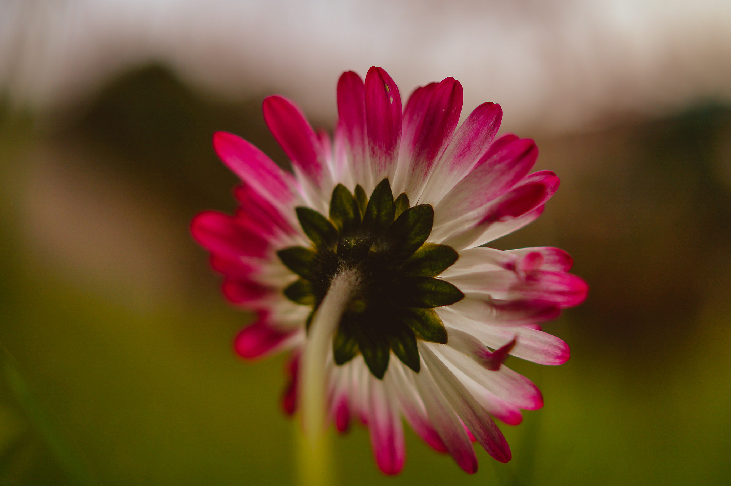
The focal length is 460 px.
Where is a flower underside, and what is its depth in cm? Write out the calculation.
Position in the image: (379, 273)
Edges: (336, 187), (419, 370)
Size in pixels = sqrt((419 - 336)^2 + (370 - 187)^2) = 201 px
Physical size ≈ 1.2 cm
Depth = focal length * physical size / size in pixels = 460 * 1.2 / 201 = 2.7 cm
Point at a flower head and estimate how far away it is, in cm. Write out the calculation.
Position in the image: (394, 266)
Edges: (280, 96), (508, 459)
Size in pixels = sqrt((508 - 280)^2 + (459 - 96)^2) = 429 px
Physical size ≈ 2.6 cm
Depth = focal length * physical size / size in pixels = 460 * 2.6 / 429 = 2.8 cm
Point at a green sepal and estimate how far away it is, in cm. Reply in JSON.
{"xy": [429, 293], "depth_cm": 2.8}
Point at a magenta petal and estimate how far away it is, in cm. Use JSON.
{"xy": [434, 131], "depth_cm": 2.7}
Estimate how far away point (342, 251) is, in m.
0.029
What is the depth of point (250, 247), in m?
0.031
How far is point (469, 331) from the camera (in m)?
0.028
